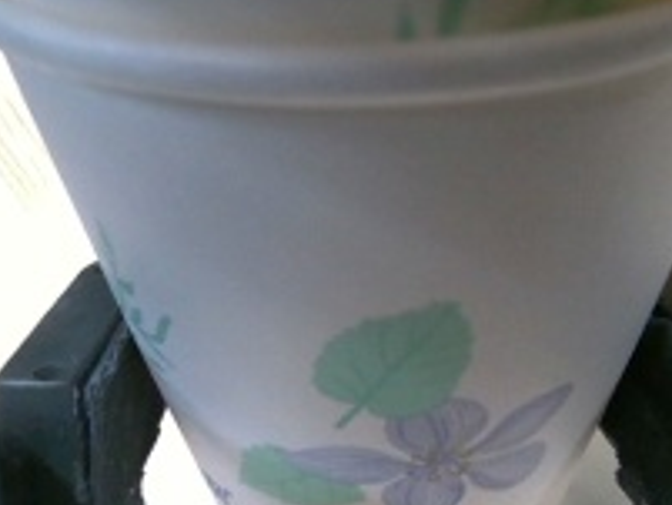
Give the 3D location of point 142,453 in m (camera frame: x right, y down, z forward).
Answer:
(-0.022, 0.023, 0.083)

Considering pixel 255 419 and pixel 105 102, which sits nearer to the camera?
pixel 105 102

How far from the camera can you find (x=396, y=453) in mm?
65

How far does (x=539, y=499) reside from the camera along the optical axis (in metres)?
0.081

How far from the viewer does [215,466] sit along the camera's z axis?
0.077 meters

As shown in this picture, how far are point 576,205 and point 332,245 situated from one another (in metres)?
0.017

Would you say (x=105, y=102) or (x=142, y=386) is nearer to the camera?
(x=105, y=102)

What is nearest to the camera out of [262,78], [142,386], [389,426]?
[262,78]

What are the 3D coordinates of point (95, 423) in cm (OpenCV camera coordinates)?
(-2.4, 1.7, 7.0)

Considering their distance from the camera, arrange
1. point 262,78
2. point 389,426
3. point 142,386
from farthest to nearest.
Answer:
point 142,386 > point 389,426 > point 262,78

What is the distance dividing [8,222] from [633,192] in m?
0.250

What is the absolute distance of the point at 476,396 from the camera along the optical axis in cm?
6.1

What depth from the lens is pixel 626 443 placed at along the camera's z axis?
90mm

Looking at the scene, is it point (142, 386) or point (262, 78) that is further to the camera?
point (142, 386)

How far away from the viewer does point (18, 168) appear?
28.2 cm

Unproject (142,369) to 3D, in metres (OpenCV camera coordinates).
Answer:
(-0.022, 0.013, 0.083)

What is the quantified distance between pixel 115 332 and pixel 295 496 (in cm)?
2.7

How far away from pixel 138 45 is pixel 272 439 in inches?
1.53

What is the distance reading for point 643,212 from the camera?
0.174 ft

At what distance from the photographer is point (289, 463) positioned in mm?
68

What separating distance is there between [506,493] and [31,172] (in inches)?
9.96

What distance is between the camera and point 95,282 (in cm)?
8.9
